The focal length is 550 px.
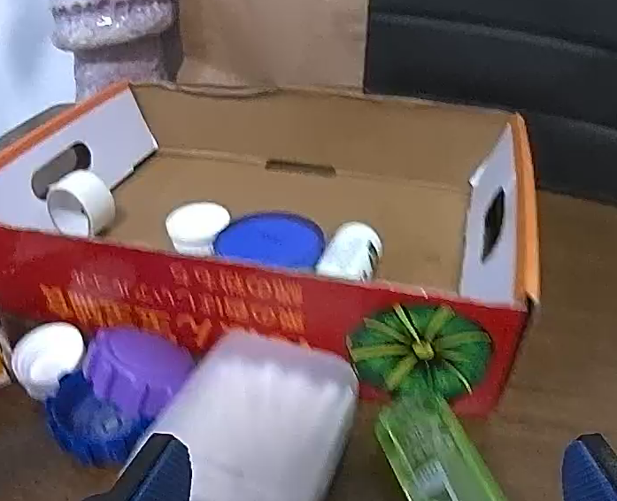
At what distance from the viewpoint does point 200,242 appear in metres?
0.33

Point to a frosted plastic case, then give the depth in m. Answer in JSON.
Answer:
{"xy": [266, 451], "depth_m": 0.171}

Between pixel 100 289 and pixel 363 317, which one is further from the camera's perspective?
pixel 100 289

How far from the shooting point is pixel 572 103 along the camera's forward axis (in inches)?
14.63

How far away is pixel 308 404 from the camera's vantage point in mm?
190

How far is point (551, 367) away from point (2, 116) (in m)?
0.81

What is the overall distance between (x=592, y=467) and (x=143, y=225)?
33.4 centimetres

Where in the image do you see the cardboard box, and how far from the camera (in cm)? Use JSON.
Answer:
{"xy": [244, 310], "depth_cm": 22.6}

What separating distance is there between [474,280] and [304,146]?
0.20 m

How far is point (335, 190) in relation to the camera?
1.331 feet

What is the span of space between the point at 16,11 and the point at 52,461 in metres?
0.65

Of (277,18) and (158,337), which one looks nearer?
(158,337)

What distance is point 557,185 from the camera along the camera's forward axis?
1.330ft

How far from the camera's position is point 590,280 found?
1.021 feet

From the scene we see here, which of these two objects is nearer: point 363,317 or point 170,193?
point 363,317

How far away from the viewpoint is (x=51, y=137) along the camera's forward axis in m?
0.36

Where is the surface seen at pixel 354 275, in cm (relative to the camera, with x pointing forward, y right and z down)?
(27.7, 2.3, 1.3)

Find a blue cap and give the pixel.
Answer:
(103,398)

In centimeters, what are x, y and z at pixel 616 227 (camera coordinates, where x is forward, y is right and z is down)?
(36.7, 23.3, -2.1)

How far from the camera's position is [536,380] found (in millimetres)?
244

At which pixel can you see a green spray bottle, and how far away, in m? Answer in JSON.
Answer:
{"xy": [457, 500], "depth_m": 0.164}
